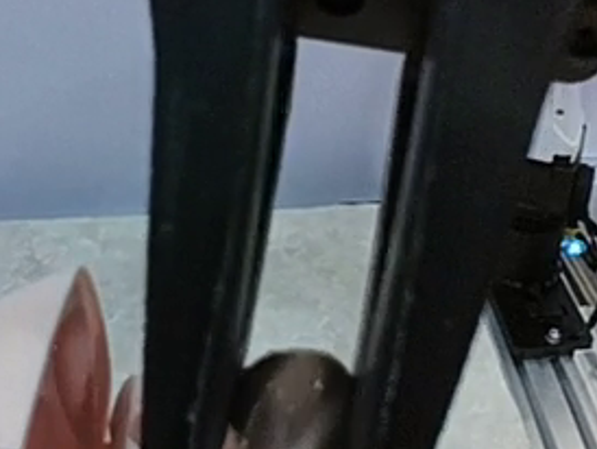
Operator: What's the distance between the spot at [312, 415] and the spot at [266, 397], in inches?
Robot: 0.2
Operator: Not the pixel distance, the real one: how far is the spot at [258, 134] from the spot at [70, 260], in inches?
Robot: 26.0
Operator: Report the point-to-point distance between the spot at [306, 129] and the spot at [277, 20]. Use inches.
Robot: 28.7
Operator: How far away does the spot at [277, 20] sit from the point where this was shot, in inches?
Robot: 2.2
